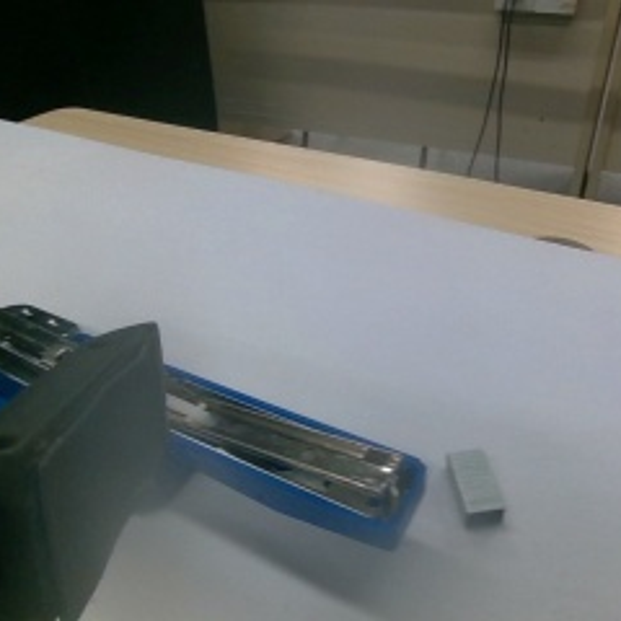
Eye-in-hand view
- If a person looks straight into the lens, is the blue stapler on their left side relative to the small grey block at column 474, row 485?
- no
- Suppose a hand passes sideways just in front of the lens, blocking the blue stapler earlier than the small grey block at column 474, row 485. From which side, right or left, did it enter?
- left
